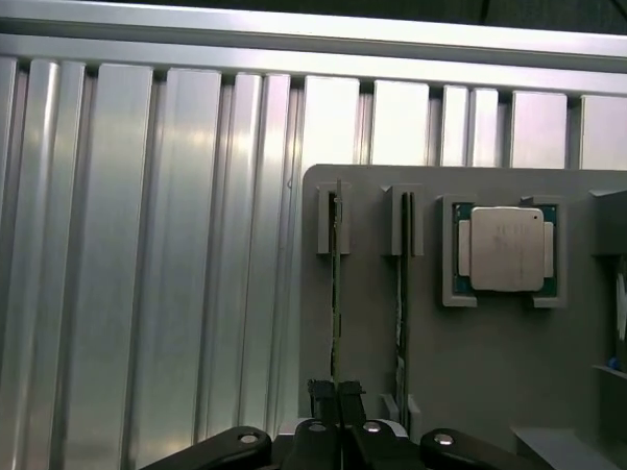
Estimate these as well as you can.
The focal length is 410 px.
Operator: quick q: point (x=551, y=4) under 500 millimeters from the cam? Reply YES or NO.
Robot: NO
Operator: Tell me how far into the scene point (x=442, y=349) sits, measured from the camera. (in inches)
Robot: 9 inches
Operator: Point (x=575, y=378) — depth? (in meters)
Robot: 0.22 meters
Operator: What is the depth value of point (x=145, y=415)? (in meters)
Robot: 0.22 meters
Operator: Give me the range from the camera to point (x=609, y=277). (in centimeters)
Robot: 22 centimeters
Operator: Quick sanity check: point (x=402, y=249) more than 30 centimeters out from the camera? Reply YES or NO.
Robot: NO
